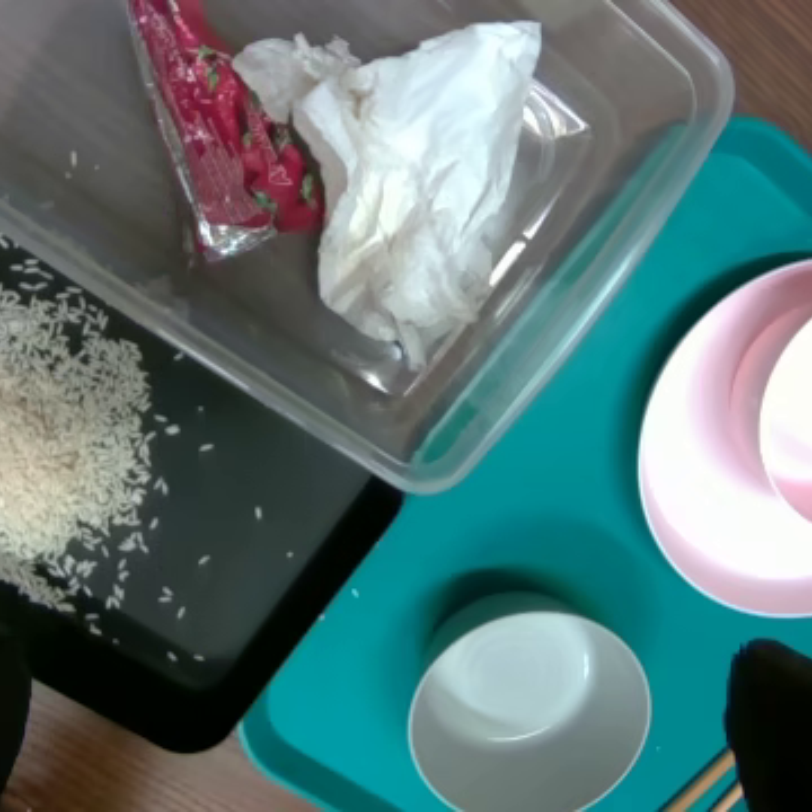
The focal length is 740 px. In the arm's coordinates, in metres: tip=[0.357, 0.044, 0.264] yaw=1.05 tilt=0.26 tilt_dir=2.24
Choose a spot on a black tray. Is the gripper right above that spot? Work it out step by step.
Black tray: pixel (181, 709)
Going straight down, the gripper lands at: (325, 361)
Offset right in the image ≈ -0.077 m
Offset up in the image ≈ -0.183 m
Image right, in the arm's axes = (cos(yaw), sin(yaw)) = (cos(1.05), sin(1.05)) = (0.498, 0.867)
Image up, in the arm's axes = (-sin(yaw), cos(yaw)) = (-0.867, 0.498)
Move = offset right · image right + offset up · image up = -0.077 · (0.498, 0.867) + (-0.183) · (-0.867, 0.498) = (0.120, -0.158) m
Target = tip + move = (0.357, 0.044) + (0.120, -0.158) = (0.477, -0.114) m
Distance to move = √(0.120² + (-0.158)²) = 0.198 m
Lined up (within 0.02 m)? 0.198 ≥ 0.02, so no
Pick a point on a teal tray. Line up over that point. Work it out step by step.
Teal tray: pixel (537, 522)
Going straight down, the gripper lands at: (325, 361)
Offset right in the image ≈ 0.110 m
Offset up in the image ≈ -0.086 m
Image right, in the arm's axes = (cos(yaw), sin(yaw)) = (cos(1.05), sin(1.05)) = (0.498, 0.867)
Image up, in the arm's axes = (-sin(yaw), cos(yaw)) = (-0.867, 0.498)
Move = offset right · image right + offset up · image up = 0.110 · (0.498, 0.867) + (-0.086) · (-0.867, 0.498) = (0.129, 0.053) m
Target = tip + move = (0.357, 0.044) + (0.129, 0.053) = (0.486, 0.097) m
Distance to move = √(0.129² + 0.053²) = 0.139 m
Lined up before the move (within 0.02 m)? 0.139 ≥ 0.02, so no
